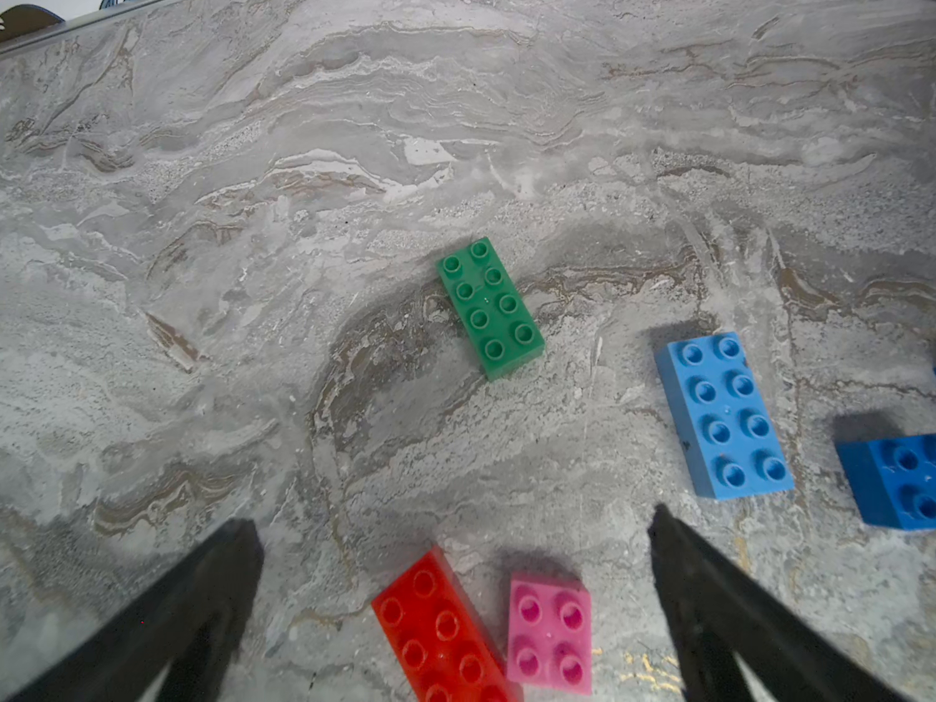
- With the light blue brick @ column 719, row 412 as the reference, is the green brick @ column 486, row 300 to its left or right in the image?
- left
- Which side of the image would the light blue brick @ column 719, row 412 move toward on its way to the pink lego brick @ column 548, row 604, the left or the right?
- left
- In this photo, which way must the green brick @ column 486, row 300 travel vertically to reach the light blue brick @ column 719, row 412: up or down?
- down
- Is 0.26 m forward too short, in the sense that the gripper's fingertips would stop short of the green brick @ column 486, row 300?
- no
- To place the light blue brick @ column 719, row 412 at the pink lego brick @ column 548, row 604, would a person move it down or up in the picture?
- down
